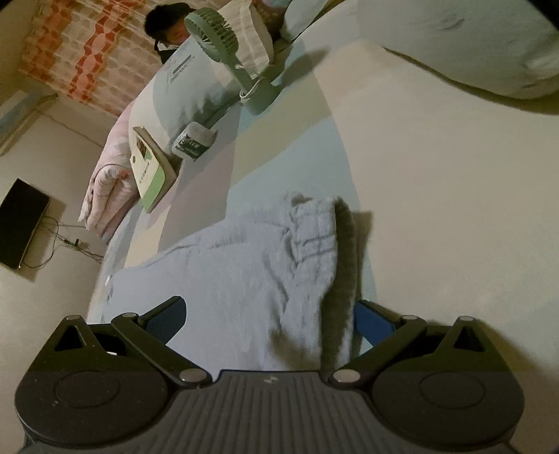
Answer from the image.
which farther the spot at 239,49 or the spot at 219,231: the spot at 239,49
the spot at 183,382 depth value: 0.056 metres
the spot at 347,191 distance from lens: 0.189 metres
estimated 3D distance, the spot at 484,166 to the spot at 90,135: 3.155 metres
depth of the spot at 383,112: 0.189 metres
the spot at 90,135 depth value: 2.177 metres
